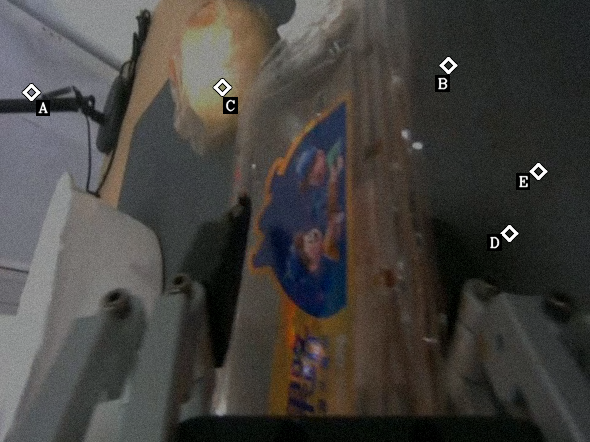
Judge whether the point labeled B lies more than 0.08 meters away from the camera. Yes
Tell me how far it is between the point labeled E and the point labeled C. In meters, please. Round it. 0.18
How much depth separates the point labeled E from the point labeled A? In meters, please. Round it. 0.70
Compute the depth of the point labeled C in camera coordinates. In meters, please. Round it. 0.21
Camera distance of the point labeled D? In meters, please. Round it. 0.10
